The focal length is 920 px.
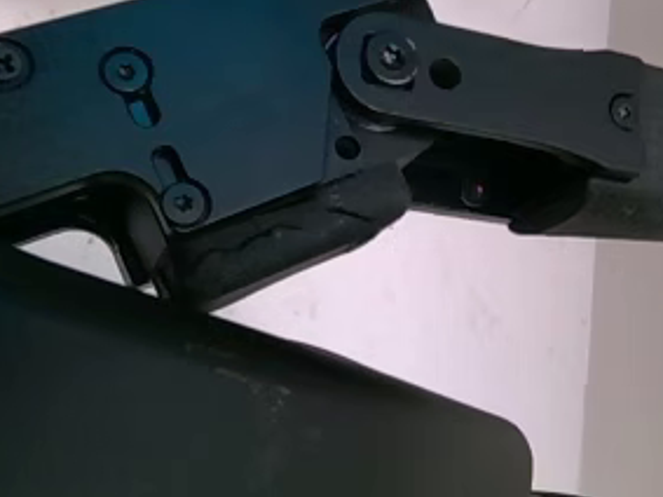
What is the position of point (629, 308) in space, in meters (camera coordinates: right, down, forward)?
(0.288, 0.058, 0.871)

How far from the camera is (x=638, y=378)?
834 millimetres

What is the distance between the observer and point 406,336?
44.7cm

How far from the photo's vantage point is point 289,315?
1.149 feet

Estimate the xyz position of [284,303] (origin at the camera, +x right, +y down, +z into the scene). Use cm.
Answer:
(-1.6, 2.0, 34.6)

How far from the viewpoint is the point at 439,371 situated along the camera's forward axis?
19.03 inches

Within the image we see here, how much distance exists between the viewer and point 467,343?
522 mm

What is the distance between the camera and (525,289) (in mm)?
630

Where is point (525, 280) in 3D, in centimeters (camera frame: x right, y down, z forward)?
(13.5, 2.2, 63.0)

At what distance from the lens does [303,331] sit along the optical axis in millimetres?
360

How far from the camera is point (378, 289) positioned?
0.42m

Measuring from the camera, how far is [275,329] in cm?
34.2

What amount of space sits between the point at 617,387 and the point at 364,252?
517 millimetres

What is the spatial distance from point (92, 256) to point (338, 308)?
156mm
